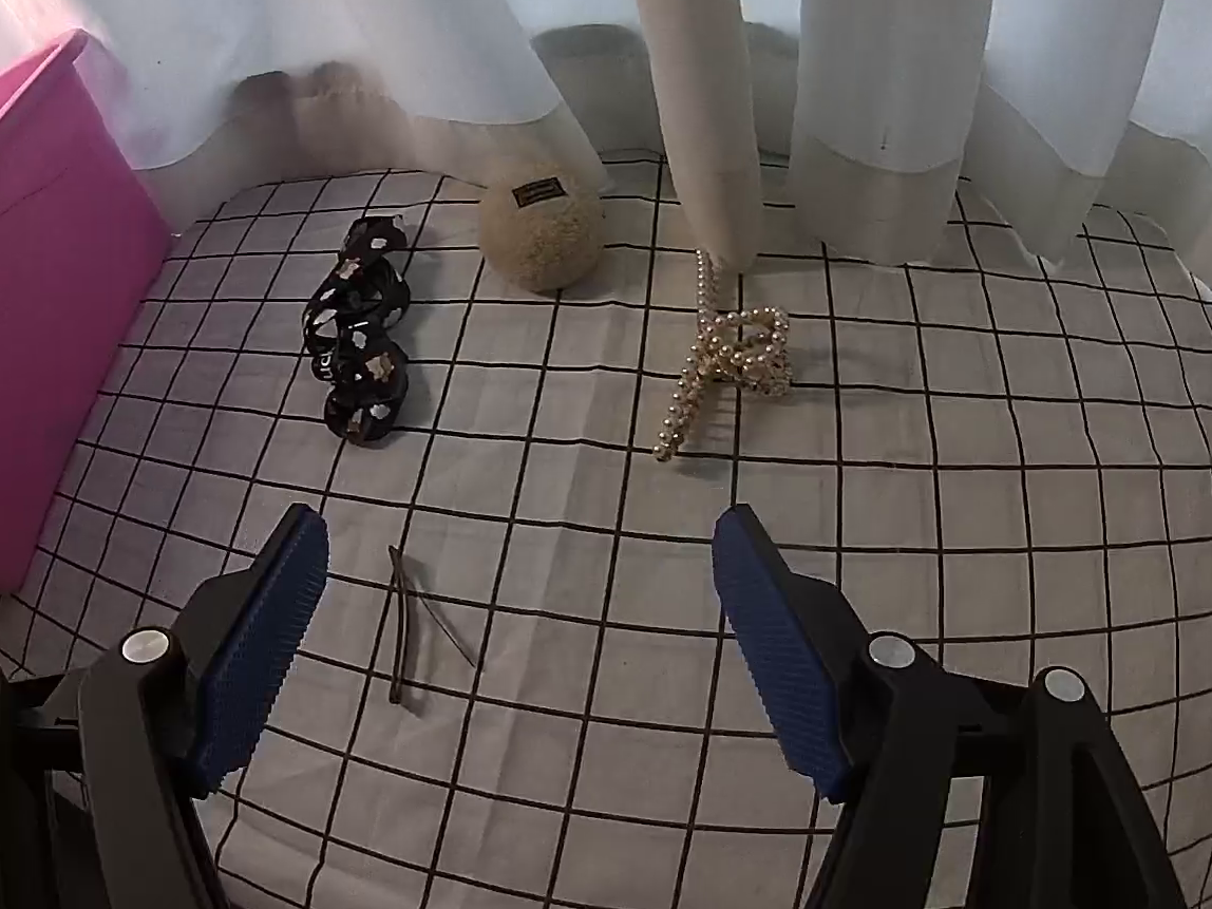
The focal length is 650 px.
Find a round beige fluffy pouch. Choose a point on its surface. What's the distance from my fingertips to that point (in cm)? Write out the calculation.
Where the fingertips would meet: at (526, 544), depth ≈ 12.9 cm
Round beige fluffy pouch: at (537, 218), depth ≈ 31.2 cm
Forward = object depth - fingertip depth = 31.2 - 12.9 = 18.3 cm
Right of the fingertips ≈ 0.7 cm
Down from the fingertips ≈ -10.8 cm
Total distance = sqrt(forward^2 + right^2 + down^2) = sqrt(18.3^2 + 0.7^2 + (-10.8)^2) = 21.3 cm
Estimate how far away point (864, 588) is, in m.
0.222
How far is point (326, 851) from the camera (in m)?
0.202
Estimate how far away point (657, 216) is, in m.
0.349
